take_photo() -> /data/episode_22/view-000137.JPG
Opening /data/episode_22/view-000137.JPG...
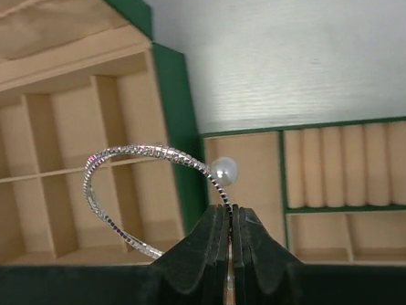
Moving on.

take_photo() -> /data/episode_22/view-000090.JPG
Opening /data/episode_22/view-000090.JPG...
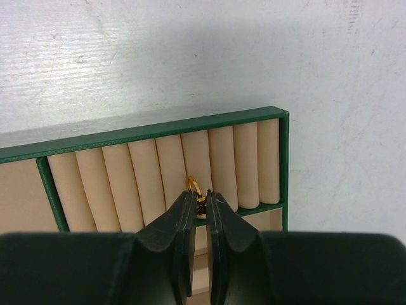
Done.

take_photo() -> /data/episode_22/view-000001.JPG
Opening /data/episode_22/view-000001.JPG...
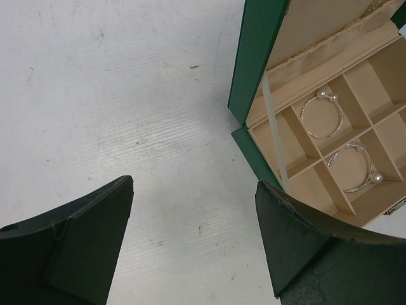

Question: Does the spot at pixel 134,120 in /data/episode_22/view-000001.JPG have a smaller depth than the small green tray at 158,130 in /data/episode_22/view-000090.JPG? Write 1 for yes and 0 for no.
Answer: 0

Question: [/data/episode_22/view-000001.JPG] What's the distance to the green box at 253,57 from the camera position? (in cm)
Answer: 16.7 centimeters

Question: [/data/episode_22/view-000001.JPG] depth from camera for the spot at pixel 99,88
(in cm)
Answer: 31.2 centimeters

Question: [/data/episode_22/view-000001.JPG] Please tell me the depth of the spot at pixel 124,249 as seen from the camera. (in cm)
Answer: 30.8 centimeters

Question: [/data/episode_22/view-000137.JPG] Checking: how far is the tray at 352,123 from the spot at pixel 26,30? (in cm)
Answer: 25.1 centimeters

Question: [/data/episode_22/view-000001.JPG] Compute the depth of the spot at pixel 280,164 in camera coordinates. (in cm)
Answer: 24.5 centimeters

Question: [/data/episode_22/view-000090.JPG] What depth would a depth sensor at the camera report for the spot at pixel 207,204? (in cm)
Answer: 11.1 centimeters

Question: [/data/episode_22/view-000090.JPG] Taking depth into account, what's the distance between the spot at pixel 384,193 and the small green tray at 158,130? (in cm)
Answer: 21.6 centimeters

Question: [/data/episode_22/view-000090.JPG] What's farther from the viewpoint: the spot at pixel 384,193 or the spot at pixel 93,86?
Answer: the spot at pixel 384,193

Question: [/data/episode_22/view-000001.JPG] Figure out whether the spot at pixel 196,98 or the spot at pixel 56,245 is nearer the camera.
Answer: the spot at pixel 56,245

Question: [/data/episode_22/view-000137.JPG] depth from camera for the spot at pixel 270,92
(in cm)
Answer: 29.8 centimeters

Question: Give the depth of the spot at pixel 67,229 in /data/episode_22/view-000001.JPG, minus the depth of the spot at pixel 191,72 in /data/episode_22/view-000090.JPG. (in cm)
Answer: -7.8 centimeters

